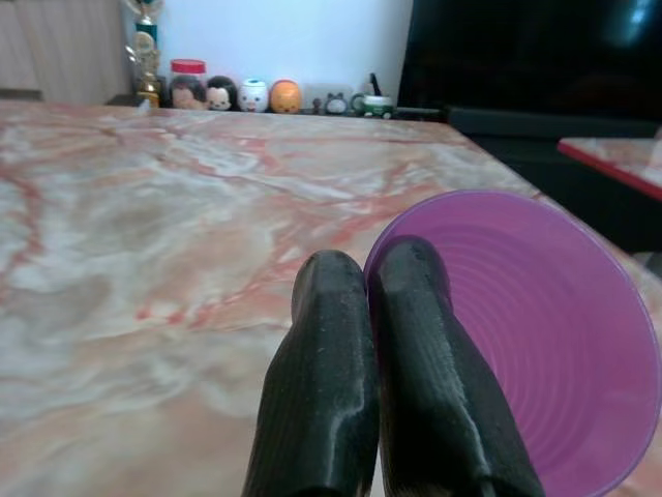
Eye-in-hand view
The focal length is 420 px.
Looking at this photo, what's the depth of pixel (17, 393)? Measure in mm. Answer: 235 millimetres
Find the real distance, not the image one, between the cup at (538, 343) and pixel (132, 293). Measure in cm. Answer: 28.3 centimetres
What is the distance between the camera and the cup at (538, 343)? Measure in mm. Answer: 127 millimetres
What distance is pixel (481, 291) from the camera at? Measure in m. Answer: 0.134 metres
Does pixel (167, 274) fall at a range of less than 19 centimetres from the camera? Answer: No
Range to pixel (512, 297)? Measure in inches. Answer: 5.2 inches
